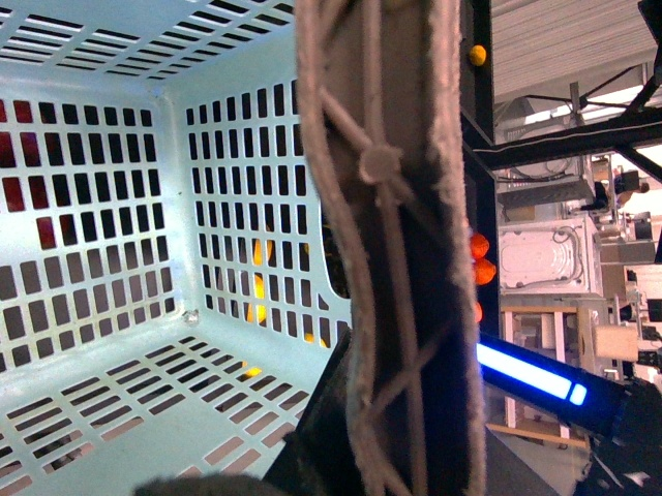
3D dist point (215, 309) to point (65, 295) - 110 mm
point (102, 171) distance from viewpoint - 291 mm
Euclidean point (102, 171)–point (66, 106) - 46 mm
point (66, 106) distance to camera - 269 mm
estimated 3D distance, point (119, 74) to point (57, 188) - 88 mm
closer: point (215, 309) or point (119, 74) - point (119, 74)
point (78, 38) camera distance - 211 mm
